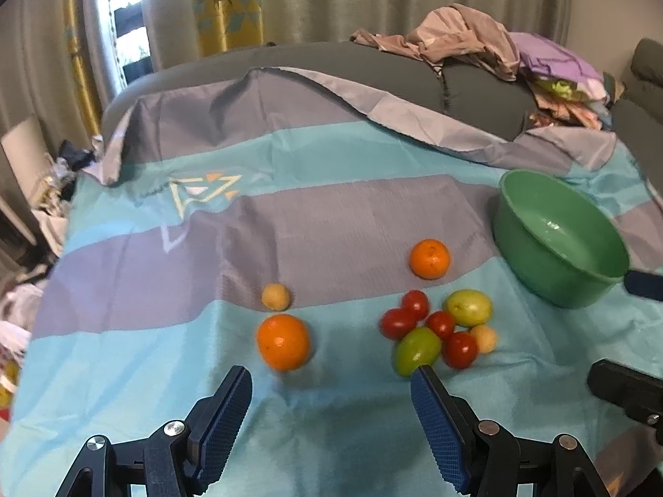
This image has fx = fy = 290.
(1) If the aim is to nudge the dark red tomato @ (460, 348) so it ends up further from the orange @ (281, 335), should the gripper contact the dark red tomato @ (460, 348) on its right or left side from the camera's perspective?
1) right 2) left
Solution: 2
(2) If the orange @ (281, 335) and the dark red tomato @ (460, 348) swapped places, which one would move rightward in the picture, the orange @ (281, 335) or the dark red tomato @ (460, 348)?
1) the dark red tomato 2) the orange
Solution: 2
